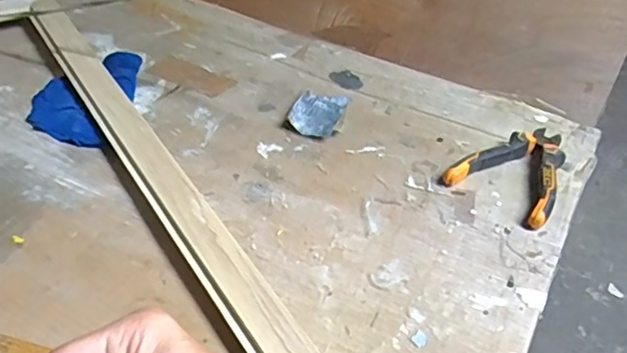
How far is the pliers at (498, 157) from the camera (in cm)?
59.7
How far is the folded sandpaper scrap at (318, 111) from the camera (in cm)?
65.7
